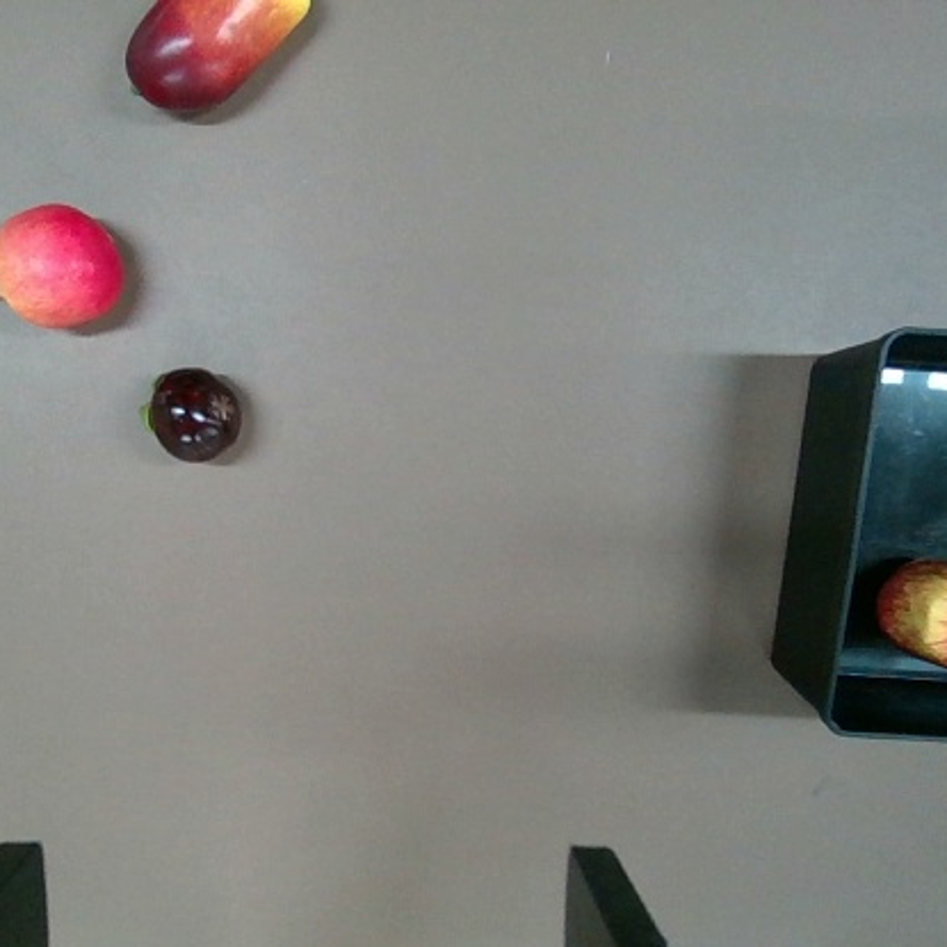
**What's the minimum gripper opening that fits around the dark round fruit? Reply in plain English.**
Probably around 5.9 centimetres.

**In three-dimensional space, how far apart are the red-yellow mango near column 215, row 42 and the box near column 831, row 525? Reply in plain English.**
My estimate is 47.2 centimetres.

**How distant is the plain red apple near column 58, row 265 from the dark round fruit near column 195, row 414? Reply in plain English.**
They're about 12.1 centimetres apart.

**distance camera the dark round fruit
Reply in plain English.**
56.0 centimetres from the camera.

